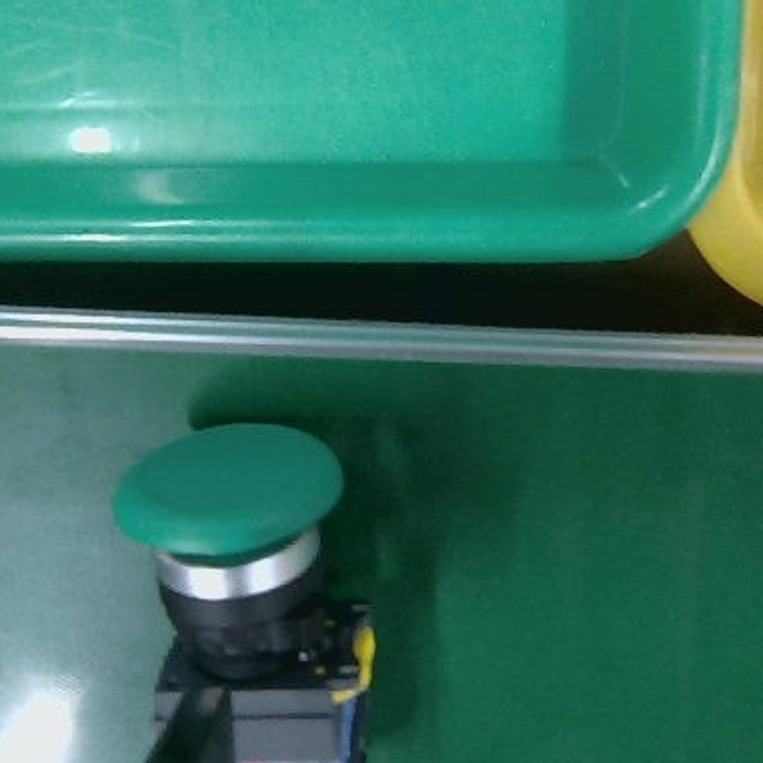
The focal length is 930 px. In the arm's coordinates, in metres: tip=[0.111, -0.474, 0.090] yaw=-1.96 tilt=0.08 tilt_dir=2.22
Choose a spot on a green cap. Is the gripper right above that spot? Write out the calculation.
Green cap: pixel (227, 491)
Going straight down, the gripper lands at: (493, 642)
Gap right in the picture ≈ -0.047 m
Gap up in the picture ≈ 0.037 m
Picture right, in the arm's axes = (cos(yaw), sin(yaw)) = (cos(-1.96), sin(-1.96)) = (-0.379, -0.925)
Picture up, in the arm's axes = (-sin(yaw), cos(yaw)) = (0.925, -0.379)
Move = gap right * picture right + gap up * picture up = -0.047 * (-0.379, -0.925) + 0.037 * (0.925, -0.379) = (0.052, 0.029) m
Goal = tip + move = (0.111, -0.474) + (0.052, 0.029) = (0.163, -0.445) m
Length of the move = sqrt(0.052^2 + 0.029^2) = 0.060 m
Lined up (within 0.02 m)? 0.060 >= 0.02, so no
